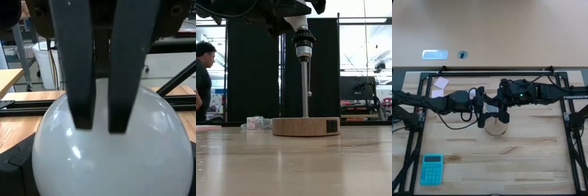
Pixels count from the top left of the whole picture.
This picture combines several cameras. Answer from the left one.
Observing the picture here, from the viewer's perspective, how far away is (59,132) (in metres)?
0.067

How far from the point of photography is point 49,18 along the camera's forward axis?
86 millimetres

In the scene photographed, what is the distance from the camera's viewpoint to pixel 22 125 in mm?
534

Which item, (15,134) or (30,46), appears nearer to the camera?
(15,134)

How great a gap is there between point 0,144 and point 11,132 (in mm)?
53

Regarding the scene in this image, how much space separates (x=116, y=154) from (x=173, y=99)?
1.934ft

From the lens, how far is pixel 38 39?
8.240 feet

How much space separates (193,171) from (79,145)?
0.042 m

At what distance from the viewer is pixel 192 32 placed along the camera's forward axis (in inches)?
32.27

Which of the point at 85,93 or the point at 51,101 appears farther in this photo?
the point at 51,101

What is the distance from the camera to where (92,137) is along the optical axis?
0.064 m

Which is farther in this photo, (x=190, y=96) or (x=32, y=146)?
(x=190, y=96)

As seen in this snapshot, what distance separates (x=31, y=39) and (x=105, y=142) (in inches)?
109.70

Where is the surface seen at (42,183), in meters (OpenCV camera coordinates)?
(-0.021, 0.032, 0.064)

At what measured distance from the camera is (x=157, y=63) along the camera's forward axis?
3.003 meters

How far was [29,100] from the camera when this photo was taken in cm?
62.4

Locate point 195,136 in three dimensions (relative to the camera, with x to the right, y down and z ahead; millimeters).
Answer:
(256, 101, 480)
